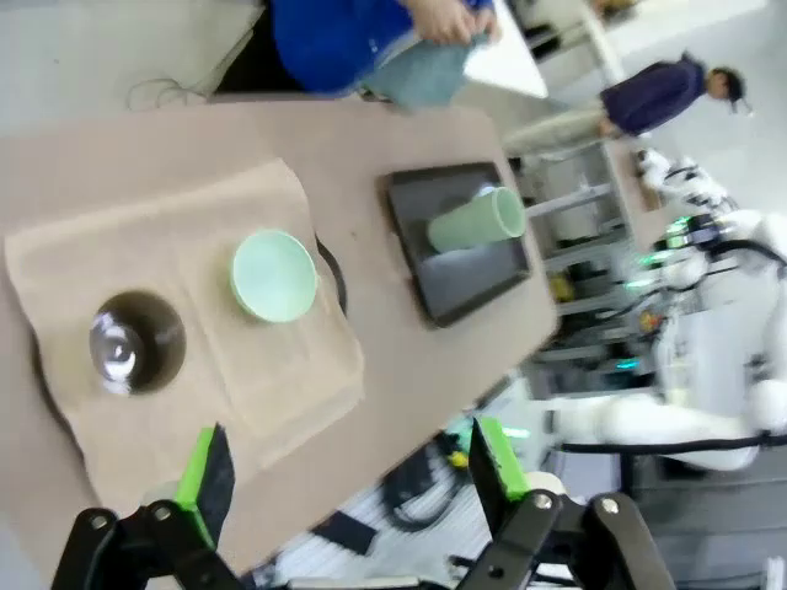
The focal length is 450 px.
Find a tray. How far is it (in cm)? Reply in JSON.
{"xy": [458, 282], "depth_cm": 84.3}
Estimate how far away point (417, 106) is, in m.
0.838
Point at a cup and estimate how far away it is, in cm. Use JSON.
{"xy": [493, 218], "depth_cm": 68.3}
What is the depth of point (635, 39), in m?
3.214
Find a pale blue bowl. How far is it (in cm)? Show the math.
Location: (274, 273)
Opposite edges: (274, 230), (274, 321)
Size in pixels = 321 − 230 = 91 px
Actual size ≈ 11.4 cm
Depth = focal length × actual size ÷ size in pixels = 450 × 11.4 ÷ 91 = 56.4 cm
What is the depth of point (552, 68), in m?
3.616
